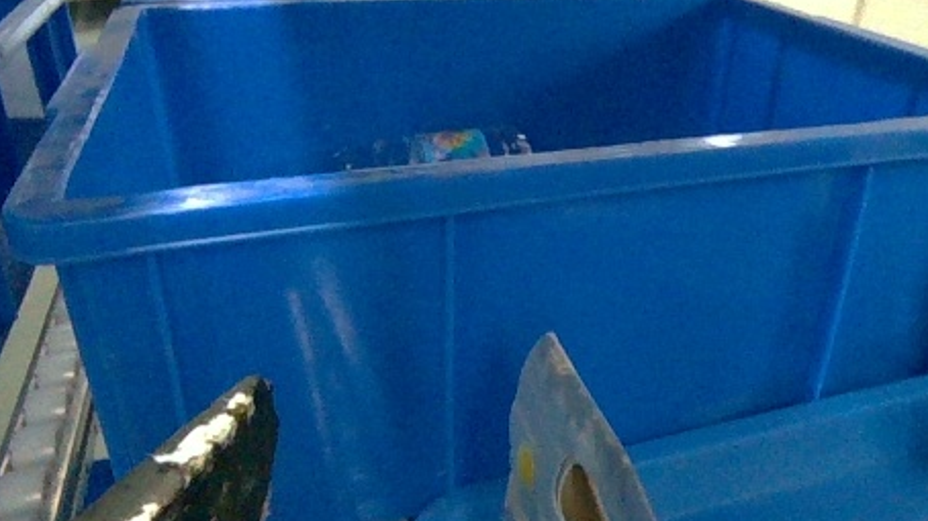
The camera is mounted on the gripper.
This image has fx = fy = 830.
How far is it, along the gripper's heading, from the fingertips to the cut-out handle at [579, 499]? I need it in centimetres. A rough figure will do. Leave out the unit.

7

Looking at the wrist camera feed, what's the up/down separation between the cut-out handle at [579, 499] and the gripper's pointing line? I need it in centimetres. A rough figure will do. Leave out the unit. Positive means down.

+11

